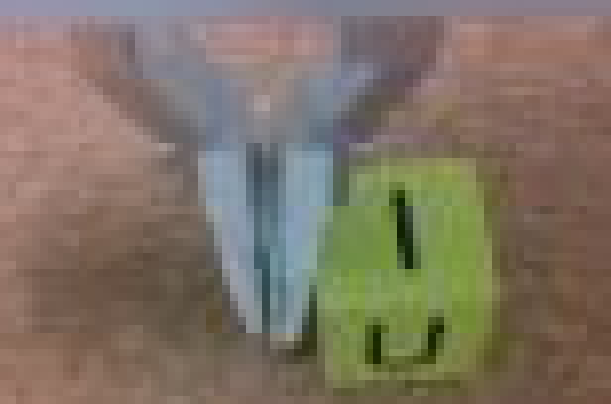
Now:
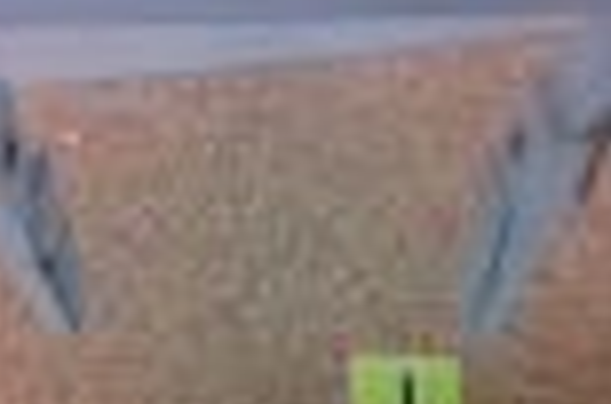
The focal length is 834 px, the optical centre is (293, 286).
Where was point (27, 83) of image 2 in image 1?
out of view
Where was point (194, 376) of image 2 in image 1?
[169, 232]
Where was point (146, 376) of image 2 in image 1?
[100, 238]
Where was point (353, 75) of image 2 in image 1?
out of view
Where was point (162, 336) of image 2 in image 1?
[117, 183]
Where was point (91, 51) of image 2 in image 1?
out of view
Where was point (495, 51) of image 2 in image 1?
out of view
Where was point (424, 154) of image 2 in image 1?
out of view
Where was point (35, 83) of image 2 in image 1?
out of view
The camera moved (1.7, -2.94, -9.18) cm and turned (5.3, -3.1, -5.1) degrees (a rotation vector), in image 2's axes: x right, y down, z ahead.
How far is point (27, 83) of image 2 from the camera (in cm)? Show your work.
Match in image 1: out of view, so can't triangulate
Depth ≈ 40.9 cm
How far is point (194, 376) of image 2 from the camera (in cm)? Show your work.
Match in image 1: (169, 232)
Lens distortion: small
Without the rotation = (169, 232) rotated by (-5.3, 3.1, 5.1) degrees = (217, 301)
Shift in y = 301 - 376 = -75 px
Pixels from centre = 301 - 286 = 15 px
Depth = (focal length × move down - pixels from centre × move ahead) / shift = (834 × (-2.94) - 15 × (-9.18)) / (-75) = (-2451.96 - (-137.7)) / (-75) = -2314.26 / (-75) = 30.9 cm
